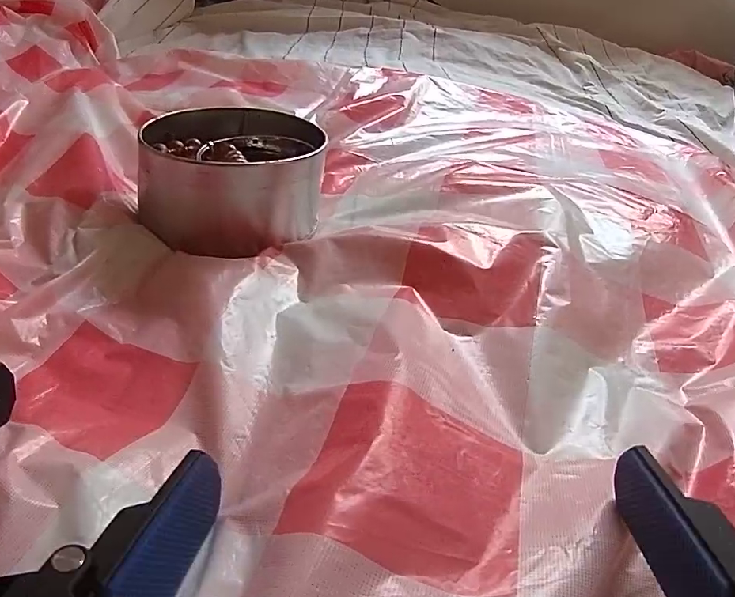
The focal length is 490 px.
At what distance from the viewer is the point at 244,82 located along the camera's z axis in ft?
1.336

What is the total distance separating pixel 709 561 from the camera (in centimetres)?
5.9

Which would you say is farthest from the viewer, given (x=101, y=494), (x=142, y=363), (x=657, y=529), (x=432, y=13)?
(x=432, y=13)

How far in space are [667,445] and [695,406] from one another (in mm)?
27

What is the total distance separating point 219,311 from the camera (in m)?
0.176

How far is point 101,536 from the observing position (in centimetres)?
7.4

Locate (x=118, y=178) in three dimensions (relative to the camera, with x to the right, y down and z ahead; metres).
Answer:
(-0.134, -0.065, 0.232)

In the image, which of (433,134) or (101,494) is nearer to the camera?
(101,494)

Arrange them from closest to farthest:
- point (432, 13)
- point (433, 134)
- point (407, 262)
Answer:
point (407, 262)
point (433, 134)
point (432, 13)

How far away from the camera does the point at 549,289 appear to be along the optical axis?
0.640ft

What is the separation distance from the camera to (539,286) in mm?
196

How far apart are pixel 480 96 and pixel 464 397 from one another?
0.377 m

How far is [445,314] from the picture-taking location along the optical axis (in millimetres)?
185

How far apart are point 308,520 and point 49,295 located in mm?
143

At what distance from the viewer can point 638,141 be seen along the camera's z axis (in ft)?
1.353

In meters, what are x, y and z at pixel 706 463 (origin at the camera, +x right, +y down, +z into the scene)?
(0.104, 0.051, 0.117)

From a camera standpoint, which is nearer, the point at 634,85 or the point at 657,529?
the point at 657,529

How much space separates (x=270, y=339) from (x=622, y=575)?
13.2 cm

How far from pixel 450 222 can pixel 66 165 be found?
0.701 feet

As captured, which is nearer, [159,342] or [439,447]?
[439,447]

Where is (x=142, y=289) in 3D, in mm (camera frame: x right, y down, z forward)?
(-92, -4, 184)

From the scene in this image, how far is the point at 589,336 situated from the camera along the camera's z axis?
0.176 meters

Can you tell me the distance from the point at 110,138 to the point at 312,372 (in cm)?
20.8
